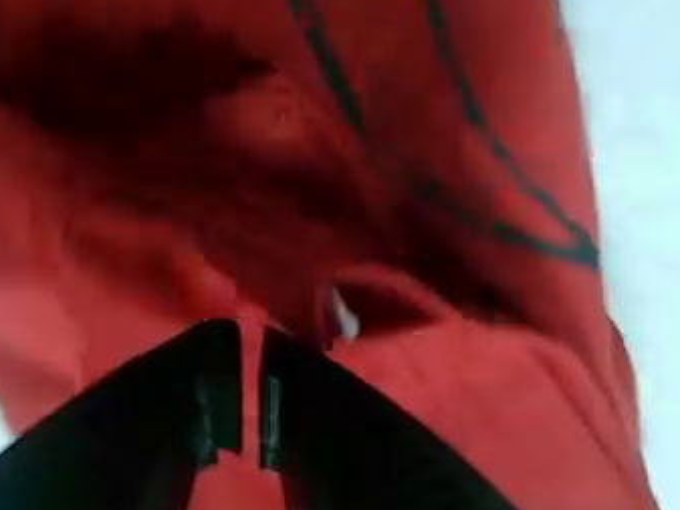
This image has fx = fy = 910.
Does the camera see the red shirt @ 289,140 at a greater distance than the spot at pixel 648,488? No.
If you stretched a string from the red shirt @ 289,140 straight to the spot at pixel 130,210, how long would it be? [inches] 1 inch.
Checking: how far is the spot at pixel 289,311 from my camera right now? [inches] 6 inches.
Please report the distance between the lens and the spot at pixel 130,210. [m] 0.15 meters.
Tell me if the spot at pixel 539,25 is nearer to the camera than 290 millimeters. Yes.
